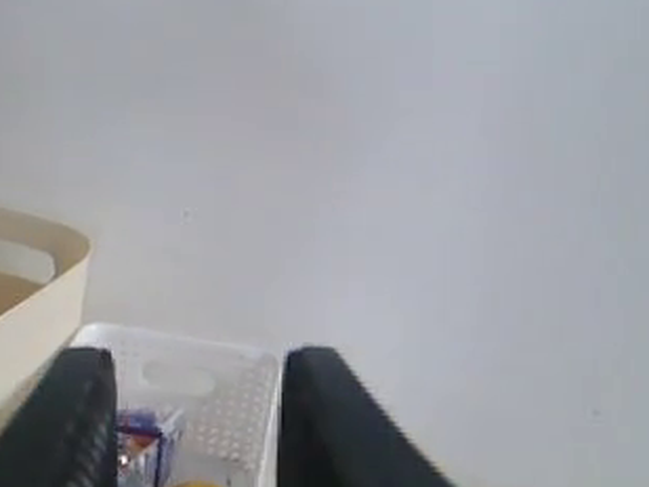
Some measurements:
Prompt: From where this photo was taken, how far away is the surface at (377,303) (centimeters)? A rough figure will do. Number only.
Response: 75

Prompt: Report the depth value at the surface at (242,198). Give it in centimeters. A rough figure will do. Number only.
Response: 74

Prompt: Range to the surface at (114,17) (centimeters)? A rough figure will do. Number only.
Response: 70

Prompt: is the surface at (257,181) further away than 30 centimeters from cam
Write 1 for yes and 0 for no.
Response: 1

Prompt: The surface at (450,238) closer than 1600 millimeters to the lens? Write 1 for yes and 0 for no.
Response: 1

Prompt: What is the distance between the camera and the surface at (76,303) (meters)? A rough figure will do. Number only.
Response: 0.71

